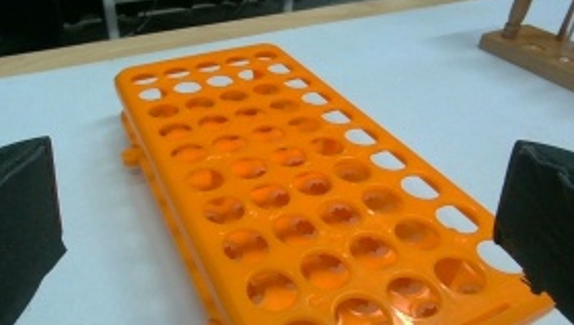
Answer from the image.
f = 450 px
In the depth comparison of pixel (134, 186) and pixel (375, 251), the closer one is pixel (375, 251).
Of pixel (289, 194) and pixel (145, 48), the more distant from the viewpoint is pixel (145, 48).
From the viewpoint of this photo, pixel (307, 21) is 22.2 in away.
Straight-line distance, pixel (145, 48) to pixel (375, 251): 14.8 in.
